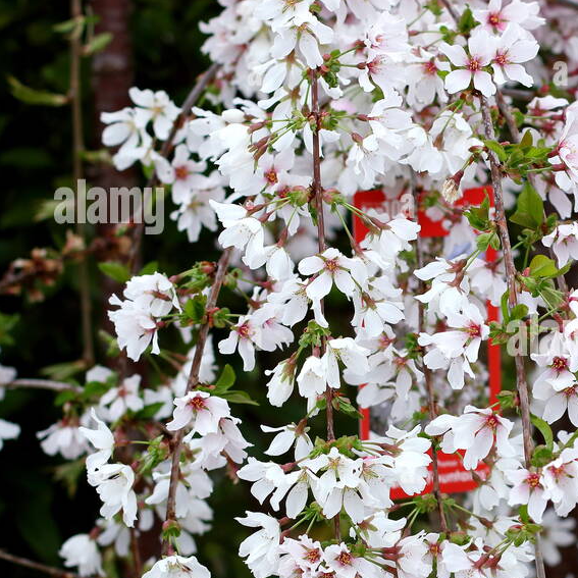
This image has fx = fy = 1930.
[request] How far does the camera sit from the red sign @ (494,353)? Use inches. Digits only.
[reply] 51.0
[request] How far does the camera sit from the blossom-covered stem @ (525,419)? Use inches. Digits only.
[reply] 43.0
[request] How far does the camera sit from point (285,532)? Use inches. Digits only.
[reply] 44.1
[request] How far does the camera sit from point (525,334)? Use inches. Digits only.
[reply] 43.8
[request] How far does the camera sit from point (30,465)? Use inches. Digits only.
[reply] 64.0
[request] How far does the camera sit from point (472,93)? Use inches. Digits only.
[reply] 45.6
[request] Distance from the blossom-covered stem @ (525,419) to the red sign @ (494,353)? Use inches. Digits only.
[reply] 8.2
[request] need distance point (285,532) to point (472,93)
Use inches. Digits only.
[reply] 11.2
